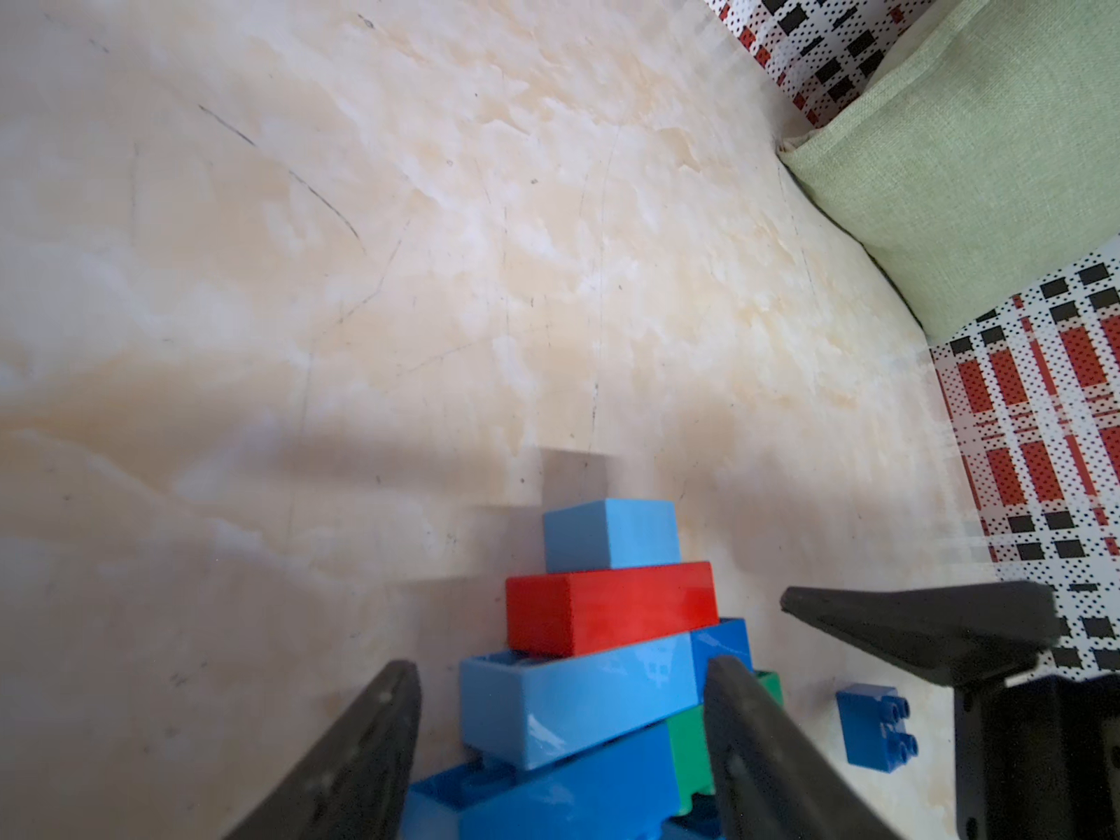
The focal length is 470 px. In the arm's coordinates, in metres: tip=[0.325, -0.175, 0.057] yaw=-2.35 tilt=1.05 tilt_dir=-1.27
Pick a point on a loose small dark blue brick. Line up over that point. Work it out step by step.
Loose small dark blue brick: pixel (877, 726)
Spot straight below the gripper: (496, 674)
Gap right in the picture ≈ 0.224 m
Gap up in the picture ≈ -0.032 m
Picture right, in the arm's axes = (cos(yaw), sin(yaw)) = (cos(-2.35), sin(-2.35)) = (-0.703, -0.711)
Picture up, in the arm's axes = (-sin(yaw), cos(yaw)) = (0.711, -0.703)
Move = gap right × picture right + gap up × picture up = 0.224 × (-0.703, -0.711) + (-0.032) × (0.711, -0.703) = (-0.180, -0.137) m
New position = tip + move = (0.325, -0.175) + (-0.180, -0.137) = (0.145, -0.312) m
Length of the move = √((-0.180)² + (-0.137)²) = 0.226 m
Already lined up (within 0.02 m)? 0.226 ≥ 0.02, so no
